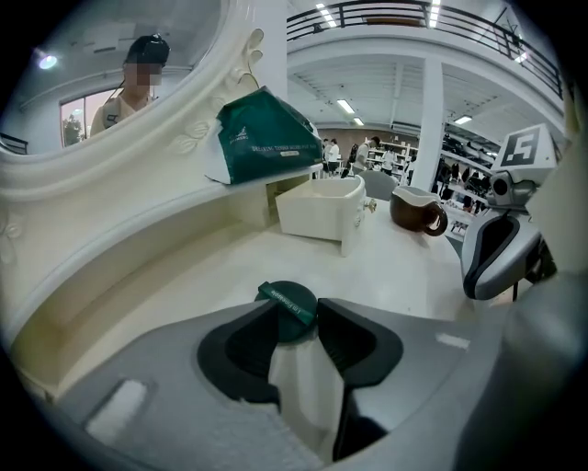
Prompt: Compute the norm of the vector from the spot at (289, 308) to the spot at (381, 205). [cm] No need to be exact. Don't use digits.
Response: Thirty-four centimetres

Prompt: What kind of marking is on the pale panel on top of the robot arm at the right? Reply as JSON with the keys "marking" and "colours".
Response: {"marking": "blocky square pattern, like a fiducial marker", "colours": ["black", "white"]}

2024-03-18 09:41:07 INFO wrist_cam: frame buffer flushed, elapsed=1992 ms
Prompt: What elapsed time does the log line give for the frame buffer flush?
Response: 1992 ms

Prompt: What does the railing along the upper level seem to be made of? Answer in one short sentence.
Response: It seems to be made of dark metal.

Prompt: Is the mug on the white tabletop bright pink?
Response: No, it isn't.

